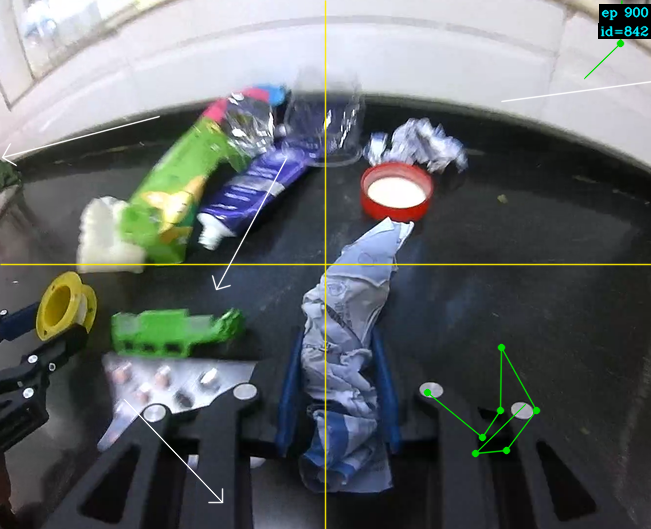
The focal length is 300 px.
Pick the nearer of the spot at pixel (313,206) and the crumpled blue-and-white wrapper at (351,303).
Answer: The crumpled blue-and-white wrapper at (351,303).
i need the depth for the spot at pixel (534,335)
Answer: 14.2 centimetres.
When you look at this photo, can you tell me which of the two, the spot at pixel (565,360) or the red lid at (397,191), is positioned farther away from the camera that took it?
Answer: The red lid at (397,191).
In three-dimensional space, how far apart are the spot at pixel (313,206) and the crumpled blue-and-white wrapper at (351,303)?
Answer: 11.4 centimetres.
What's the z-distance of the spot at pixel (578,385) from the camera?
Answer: 11.9 centimetres.
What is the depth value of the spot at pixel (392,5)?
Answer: 16.8 centimetres.
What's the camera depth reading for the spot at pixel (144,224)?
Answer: 16.1 centimetres.
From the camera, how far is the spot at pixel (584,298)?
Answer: 14.9 centimetres.
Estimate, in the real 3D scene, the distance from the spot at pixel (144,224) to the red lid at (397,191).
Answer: 16.7 centimetres.
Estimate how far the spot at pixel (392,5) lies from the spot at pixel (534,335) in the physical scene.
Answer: 25.8 centimetres.
